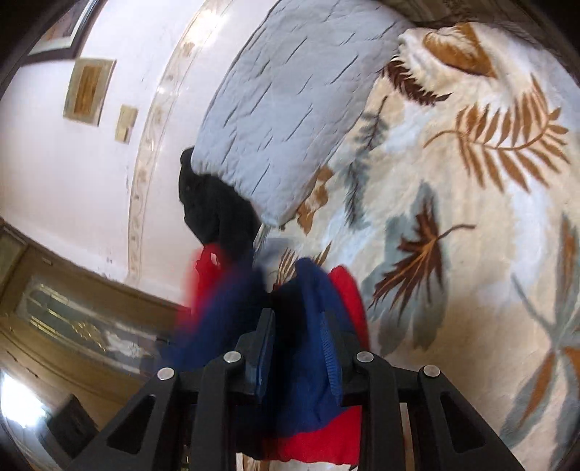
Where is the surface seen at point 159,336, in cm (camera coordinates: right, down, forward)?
(-84.6, 51.1, 114.9)

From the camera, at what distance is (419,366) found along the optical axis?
143 millimetres

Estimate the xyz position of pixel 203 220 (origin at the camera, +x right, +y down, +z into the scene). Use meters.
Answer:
(-0.293, -0.115, 0.679)

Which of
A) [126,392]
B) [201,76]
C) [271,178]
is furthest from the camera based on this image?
[126,392]

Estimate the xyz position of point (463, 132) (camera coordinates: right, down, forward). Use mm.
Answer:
(170, -124, 148)

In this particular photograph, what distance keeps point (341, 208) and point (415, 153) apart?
5.55 inches

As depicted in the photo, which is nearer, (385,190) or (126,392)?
(385,190)

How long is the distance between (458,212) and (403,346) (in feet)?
0.416

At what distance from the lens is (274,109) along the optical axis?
0.365 meters

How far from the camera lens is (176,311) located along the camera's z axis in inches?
52.31

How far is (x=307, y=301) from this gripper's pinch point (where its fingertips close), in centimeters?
12.5

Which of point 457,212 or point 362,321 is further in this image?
point 362,321

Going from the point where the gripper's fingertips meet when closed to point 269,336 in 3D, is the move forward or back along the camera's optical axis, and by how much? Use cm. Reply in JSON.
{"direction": "back", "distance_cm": 2.8}

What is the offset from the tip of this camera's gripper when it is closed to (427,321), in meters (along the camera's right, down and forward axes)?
(0.109, 0.018, 0.025)

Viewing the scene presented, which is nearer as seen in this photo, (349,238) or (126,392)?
(349,238)

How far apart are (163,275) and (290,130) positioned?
1.306 m

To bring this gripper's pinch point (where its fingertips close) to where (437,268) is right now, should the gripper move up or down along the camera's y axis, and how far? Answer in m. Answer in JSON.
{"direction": "up", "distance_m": 0.025}

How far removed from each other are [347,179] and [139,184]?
3.204 feet

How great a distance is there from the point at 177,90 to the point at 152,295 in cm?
123.9

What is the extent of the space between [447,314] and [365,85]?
36.2 cm

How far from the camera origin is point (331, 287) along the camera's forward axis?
0.251m

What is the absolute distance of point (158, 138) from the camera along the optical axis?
0.699 m

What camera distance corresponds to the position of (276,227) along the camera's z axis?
1.698ft

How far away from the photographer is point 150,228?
3.305ft

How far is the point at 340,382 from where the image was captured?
71 mm

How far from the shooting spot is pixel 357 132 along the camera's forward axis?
30.0 centimetres

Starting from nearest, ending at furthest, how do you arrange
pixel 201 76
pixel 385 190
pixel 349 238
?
pixel 385 190, pixel 349 238, pixel 201 76
